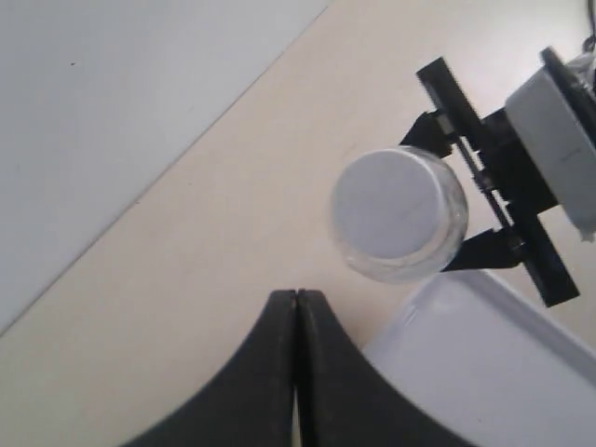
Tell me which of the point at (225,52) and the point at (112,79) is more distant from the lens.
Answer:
The point at (225,52)
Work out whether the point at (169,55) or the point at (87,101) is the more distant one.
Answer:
The point at (169,55)
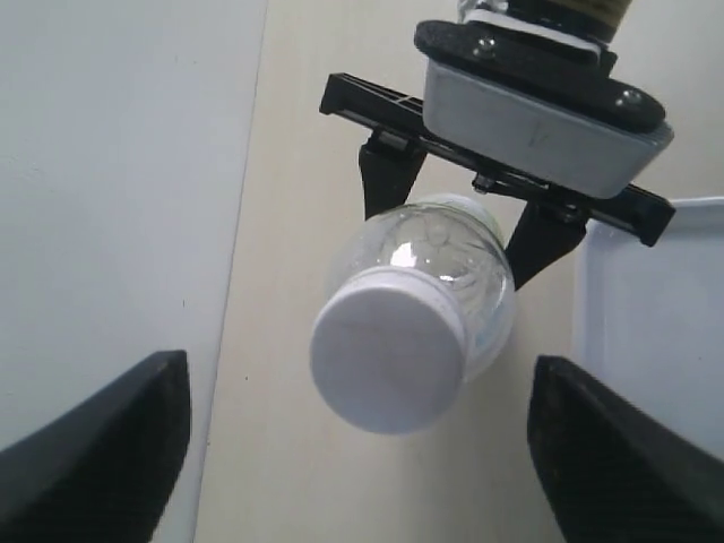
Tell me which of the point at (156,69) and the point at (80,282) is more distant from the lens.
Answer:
The point at (156,69)
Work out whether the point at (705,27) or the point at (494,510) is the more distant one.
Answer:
The point at (705,27)
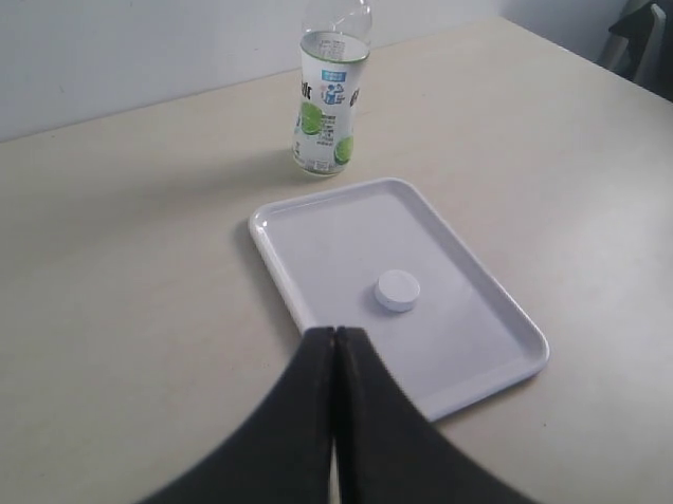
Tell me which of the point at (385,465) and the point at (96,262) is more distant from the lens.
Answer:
The point at (96,262)
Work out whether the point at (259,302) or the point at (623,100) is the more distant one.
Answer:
The point at (623,100)
